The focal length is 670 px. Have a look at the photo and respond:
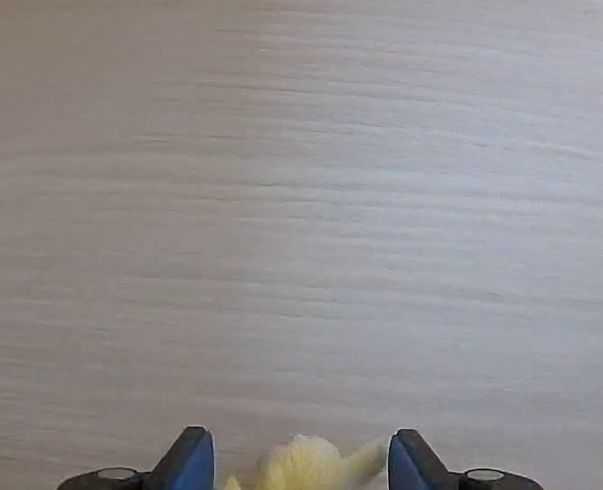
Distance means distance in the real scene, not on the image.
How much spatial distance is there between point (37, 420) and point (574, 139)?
18.7 cm

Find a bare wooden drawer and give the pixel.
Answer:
(288, 149)

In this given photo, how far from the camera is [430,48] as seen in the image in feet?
0.704

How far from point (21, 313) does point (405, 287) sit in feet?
0.383

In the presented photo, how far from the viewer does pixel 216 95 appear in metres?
0.213

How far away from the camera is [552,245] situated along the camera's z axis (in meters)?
0.190

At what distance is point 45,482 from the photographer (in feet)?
0.579

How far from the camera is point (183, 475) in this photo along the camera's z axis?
4.00 inches

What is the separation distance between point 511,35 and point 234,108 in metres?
0.097

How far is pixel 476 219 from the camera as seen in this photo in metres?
0.194

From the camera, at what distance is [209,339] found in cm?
18.9

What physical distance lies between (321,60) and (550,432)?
5.37 inches

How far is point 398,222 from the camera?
196 millimetres

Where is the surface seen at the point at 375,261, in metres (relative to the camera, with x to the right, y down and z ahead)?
(0.021, 0.005, 0.193)

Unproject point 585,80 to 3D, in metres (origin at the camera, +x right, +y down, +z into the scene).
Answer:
(0.094, -0.056, 0.205)
